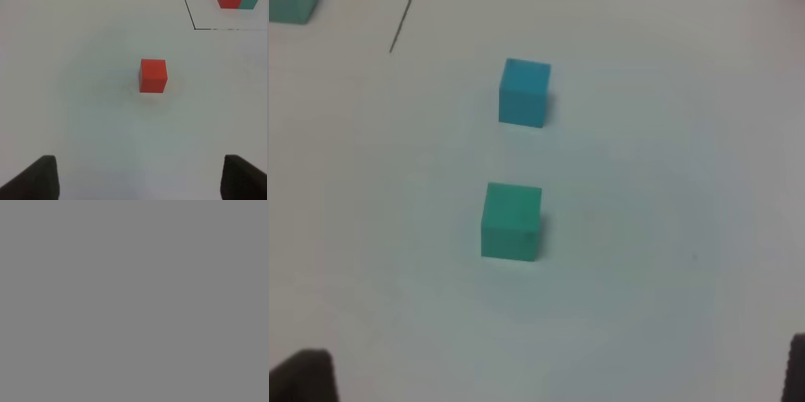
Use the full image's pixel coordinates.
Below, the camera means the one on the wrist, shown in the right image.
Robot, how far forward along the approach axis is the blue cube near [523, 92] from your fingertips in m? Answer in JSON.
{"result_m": 0.389}
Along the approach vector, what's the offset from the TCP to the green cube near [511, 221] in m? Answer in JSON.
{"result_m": 0.269}
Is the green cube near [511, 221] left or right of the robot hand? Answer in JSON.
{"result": "left"}
